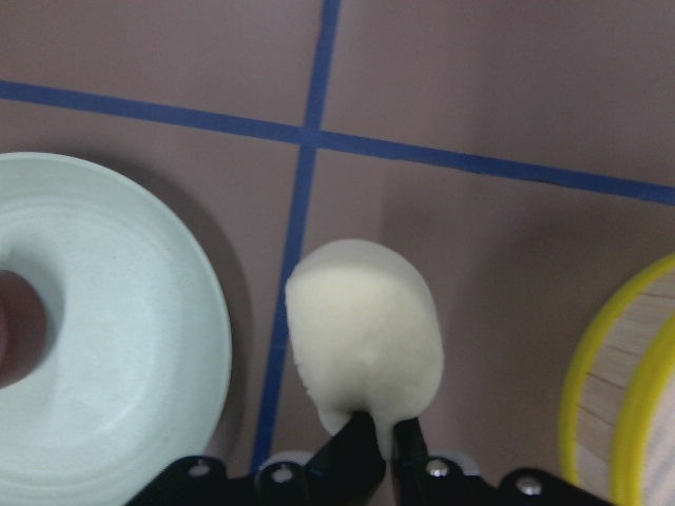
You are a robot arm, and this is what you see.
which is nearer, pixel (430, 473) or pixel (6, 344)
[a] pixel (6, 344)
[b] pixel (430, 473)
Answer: b
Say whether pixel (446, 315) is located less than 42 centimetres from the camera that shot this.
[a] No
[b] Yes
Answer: b
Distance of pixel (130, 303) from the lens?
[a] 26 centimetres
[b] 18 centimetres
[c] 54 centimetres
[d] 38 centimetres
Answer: a
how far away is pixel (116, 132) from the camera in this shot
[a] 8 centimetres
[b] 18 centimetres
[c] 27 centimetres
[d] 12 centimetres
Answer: c
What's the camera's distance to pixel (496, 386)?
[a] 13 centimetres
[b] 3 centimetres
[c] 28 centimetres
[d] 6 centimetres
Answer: c
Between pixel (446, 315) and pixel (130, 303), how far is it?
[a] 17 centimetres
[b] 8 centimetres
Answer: a
